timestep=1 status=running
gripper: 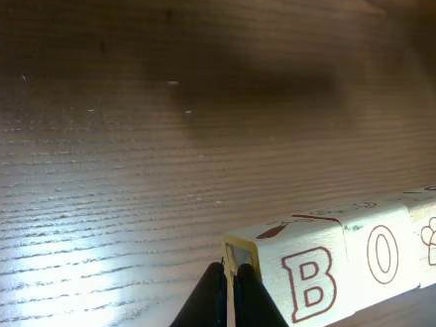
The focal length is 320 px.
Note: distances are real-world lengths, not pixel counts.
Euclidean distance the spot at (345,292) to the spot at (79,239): 132 mm
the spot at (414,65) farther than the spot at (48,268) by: 84 mm
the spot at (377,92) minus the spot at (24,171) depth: 86 mm
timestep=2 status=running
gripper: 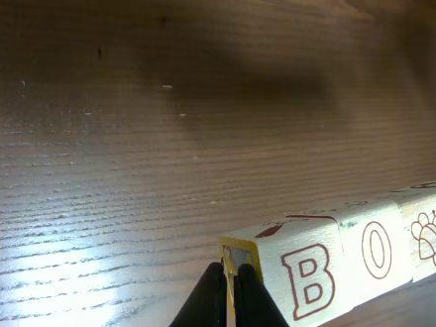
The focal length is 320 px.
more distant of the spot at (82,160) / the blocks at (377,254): the spot at (82,160)
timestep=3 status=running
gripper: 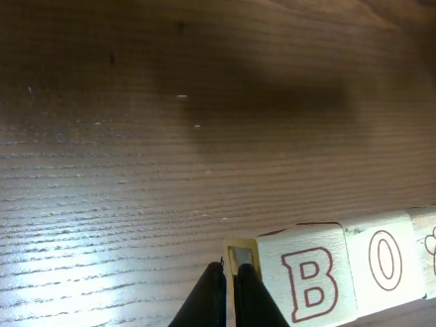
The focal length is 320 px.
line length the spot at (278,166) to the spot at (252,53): 70 mm
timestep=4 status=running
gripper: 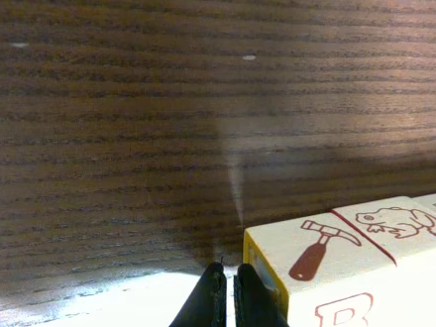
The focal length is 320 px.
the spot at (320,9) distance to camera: 81 mm
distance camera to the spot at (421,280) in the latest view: 81 mm
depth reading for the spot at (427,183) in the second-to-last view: 269 mm
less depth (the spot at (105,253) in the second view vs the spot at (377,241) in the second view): the spot at (377,241) in the second view
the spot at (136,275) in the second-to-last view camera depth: 177 mm
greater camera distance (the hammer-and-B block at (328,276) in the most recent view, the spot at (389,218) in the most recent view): the spot at (389,218) in the most recent view
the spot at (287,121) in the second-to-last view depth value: 199 mm
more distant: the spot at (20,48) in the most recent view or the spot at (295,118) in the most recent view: the spot at (295,118) in the most recent view
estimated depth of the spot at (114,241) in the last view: 87 mm
